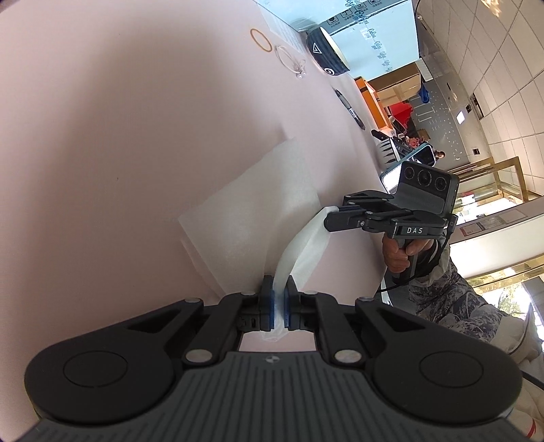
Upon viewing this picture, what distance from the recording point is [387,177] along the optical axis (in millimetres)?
536

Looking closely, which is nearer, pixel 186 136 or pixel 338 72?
pixel 186 136

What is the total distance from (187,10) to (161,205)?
20.5 centimetres

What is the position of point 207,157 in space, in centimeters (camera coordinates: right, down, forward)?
(-4.1, -4.1, 15.5)

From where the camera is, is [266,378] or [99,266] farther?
[99,266]

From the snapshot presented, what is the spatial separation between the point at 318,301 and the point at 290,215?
0.113 m

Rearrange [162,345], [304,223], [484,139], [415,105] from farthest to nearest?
[415,105] → [484,139] → [304,223] → [162,345]

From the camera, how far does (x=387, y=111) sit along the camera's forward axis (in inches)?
57.43

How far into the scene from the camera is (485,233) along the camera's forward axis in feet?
5.013

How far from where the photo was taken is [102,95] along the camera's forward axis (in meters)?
0.102

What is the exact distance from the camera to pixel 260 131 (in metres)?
0.210

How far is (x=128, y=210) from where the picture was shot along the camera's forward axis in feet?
0.346

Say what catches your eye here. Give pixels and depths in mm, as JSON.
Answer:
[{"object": "table", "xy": [119, 136], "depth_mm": 108}, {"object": "shopping bag", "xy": [251, 207], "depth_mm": 175}]

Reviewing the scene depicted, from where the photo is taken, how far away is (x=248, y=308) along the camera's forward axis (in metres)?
0.107

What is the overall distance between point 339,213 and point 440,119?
6659mm

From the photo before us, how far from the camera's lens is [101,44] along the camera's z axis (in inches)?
3.97

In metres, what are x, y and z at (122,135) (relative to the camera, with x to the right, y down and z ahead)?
(-0.077, -0.044, 0.109)

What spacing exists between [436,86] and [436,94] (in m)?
0.227
